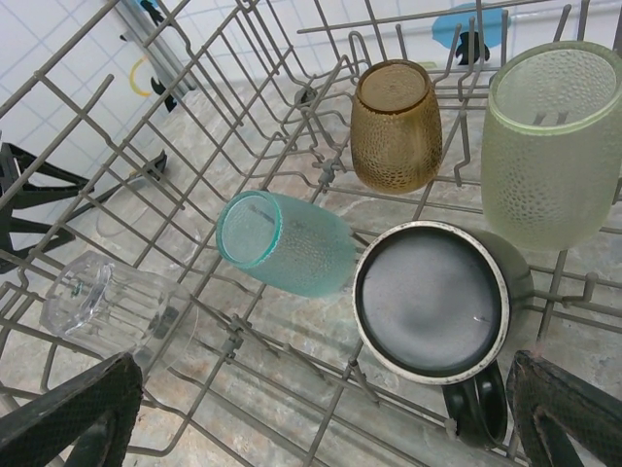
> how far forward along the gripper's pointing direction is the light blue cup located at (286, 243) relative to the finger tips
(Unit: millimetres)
151 mm
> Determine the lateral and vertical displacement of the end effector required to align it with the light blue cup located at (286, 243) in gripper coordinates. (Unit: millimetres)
left: 23 mm, then down: 42 mm
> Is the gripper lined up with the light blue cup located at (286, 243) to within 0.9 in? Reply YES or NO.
NO
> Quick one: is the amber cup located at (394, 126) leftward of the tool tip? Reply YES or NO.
NO
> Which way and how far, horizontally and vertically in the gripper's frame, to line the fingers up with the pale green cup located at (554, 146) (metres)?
right: 0.110 m, then up: 0.032 m
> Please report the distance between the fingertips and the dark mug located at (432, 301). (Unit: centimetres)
10.9 cm
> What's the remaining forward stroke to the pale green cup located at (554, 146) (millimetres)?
110 mm
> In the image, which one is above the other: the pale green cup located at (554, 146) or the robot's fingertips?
the pale green cup located at (554, 146)
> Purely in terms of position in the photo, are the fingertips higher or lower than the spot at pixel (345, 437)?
higher
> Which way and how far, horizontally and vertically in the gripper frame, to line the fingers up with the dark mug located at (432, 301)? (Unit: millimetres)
right: 55 mm, then down: 39 mm
